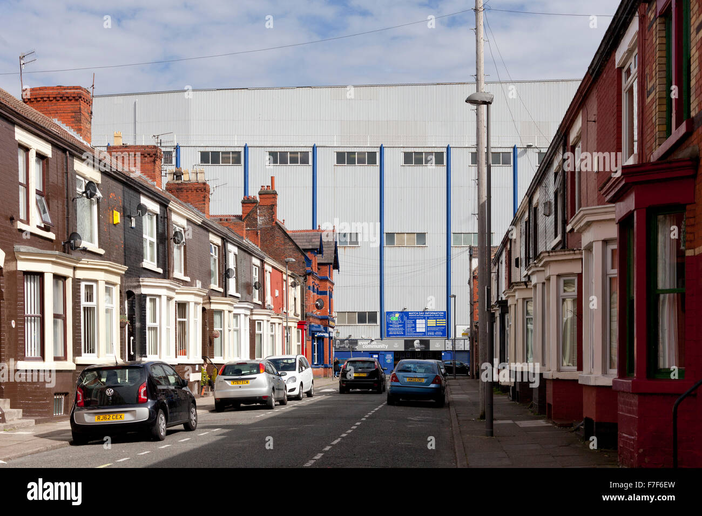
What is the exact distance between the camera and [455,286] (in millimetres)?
65625

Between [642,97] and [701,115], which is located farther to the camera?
[642,97]

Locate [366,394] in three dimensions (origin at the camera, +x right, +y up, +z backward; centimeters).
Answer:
(65, -554, -3325)

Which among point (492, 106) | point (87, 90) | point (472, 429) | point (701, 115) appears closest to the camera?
point (701, 115)

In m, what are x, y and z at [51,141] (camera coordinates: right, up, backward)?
(-7.46, 2.90, -20.38)

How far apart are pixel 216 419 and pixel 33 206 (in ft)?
22.9

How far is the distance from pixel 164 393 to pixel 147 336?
34.4 feet

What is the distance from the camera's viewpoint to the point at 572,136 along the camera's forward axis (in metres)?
18.6

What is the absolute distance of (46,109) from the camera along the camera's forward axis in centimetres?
2677

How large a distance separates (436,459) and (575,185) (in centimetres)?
837

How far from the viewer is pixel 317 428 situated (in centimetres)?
1759

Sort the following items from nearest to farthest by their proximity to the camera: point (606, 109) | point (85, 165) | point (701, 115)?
point (701, 115)
point (606, 109)
point (85, 165)

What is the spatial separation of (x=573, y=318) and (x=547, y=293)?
147cm

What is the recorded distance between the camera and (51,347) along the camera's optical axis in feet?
64.5

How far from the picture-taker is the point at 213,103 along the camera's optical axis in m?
65.3

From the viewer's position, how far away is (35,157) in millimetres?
20000

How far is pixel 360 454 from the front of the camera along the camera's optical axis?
1300cm

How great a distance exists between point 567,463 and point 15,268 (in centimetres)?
1302

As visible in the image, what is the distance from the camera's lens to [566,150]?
19359 mm

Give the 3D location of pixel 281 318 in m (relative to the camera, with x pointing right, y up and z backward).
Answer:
(-4.00, -3.50, -47.22)

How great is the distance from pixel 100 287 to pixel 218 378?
435cm

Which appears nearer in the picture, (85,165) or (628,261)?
(628,261)

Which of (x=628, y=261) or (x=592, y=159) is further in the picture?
(x=592, y=159)
